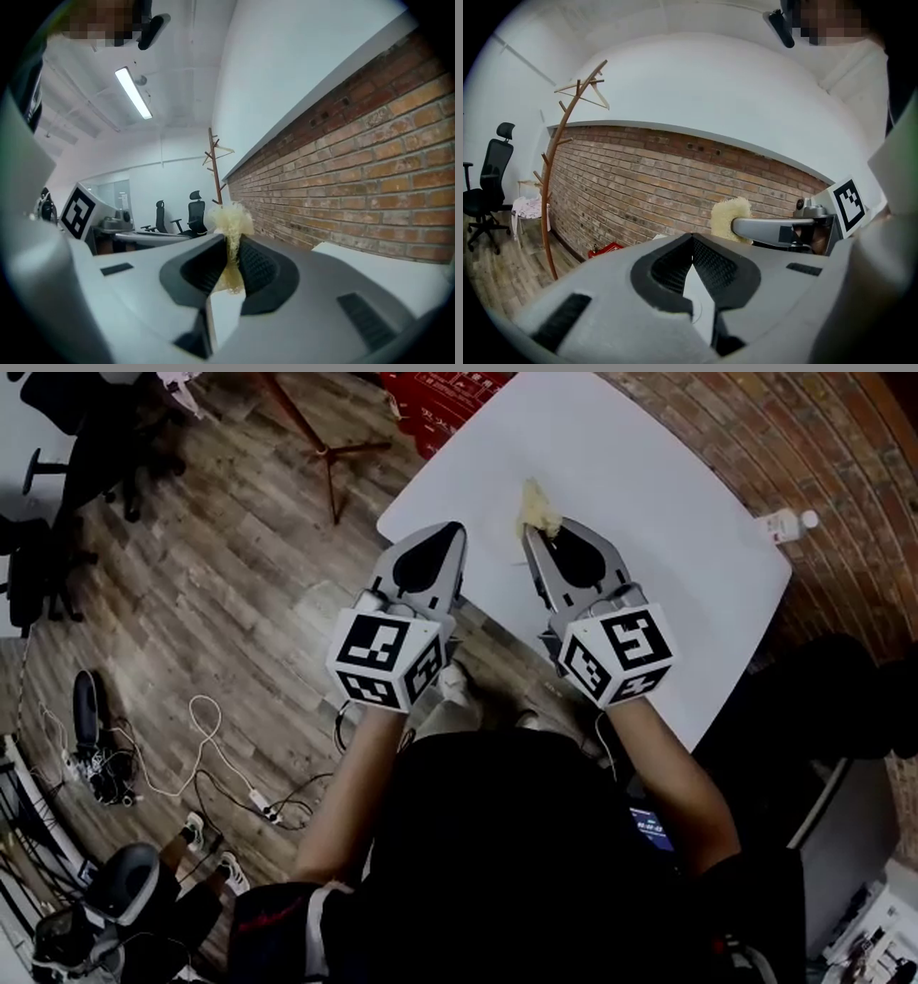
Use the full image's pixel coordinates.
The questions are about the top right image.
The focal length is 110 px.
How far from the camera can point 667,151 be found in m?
0.71

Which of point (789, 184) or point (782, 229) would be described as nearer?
point (782, 229)

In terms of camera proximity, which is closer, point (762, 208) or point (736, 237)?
point (736, 237)

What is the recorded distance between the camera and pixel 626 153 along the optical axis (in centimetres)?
72.6

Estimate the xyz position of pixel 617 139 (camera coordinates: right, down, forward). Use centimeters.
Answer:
(-58.7, -34.2, 74.2)

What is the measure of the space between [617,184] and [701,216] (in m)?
0.64

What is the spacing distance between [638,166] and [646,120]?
12.61 inches

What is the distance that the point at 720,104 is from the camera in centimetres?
55.6

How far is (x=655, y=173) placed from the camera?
0.70 m

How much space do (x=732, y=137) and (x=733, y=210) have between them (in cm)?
51.8

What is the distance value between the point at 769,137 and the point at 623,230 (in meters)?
1.15

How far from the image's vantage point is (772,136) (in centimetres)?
52.3

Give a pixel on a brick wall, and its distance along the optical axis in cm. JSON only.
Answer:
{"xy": [676, 177], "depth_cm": 68.8}

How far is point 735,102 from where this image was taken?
0.55m

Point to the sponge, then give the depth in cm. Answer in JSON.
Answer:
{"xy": [730, 214], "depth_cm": 14.3}

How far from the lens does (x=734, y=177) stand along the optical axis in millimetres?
666

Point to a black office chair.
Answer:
[487,186]

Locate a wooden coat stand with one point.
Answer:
[546,200]

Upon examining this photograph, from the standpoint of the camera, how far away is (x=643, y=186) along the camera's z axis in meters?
0.69

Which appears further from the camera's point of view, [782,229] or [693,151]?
[693,151]

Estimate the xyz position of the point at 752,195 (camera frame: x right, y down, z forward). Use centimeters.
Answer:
(40.8, 9.8, 64.8)
